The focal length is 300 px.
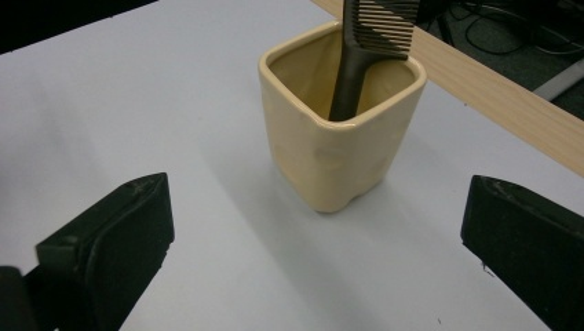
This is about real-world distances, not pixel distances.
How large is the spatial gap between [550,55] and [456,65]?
1.38 metres

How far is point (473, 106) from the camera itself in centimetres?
32.9

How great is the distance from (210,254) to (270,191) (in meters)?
0.07

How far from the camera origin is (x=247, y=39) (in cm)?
38.1

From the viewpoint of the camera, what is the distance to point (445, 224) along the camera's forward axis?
234mm

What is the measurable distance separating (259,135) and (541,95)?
1322 mm

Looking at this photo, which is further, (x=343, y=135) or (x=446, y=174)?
(x=446, y=174)

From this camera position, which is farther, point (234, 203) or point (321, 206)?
point (234, 203)

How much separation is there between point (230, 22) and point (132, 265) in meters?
0.40

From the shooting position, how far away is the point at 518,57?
4.324ft

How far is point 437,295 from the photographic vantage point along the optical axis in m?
0.21

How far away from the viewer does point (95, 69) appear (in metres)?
0.35

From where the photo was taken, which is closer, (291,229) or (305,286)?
(305,286)

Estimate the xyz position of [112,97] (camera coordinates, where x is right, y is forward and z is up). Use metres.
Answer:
(-0.198, 0.329, 0.075)

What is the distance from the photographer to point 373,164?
0.677 feet

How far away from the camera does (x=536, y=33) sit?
1.37 metres

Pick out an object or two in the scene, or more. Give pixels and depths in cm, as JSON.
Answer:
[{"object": "comb", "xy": [372, 42], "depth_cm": 18.9}, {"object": "cream cup", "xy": [338, 146], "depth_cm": 16.1}]

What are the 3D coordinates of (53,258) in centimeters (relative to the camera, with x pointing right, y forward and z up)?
(-4.2, 5.2, -1.6)
